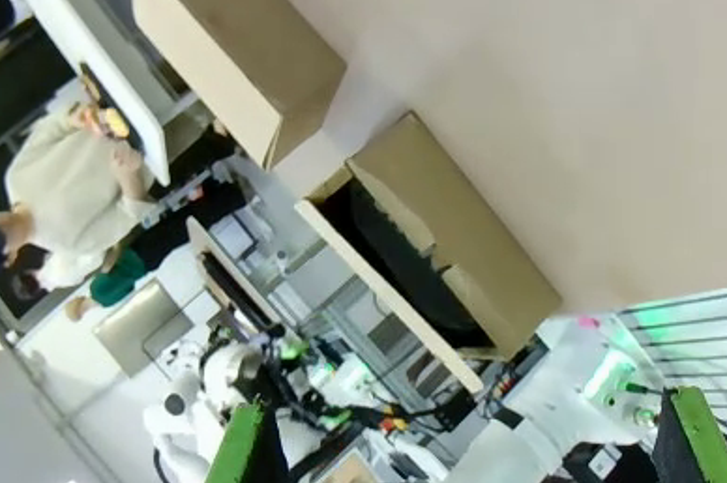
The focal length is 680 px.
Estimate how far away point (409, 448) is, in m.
2.729
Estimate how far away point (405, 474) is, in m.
3.217
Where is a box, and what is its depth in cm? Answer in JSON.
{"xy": [401, 214], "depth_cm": 65.4}
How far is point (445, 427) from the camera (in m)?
2.533
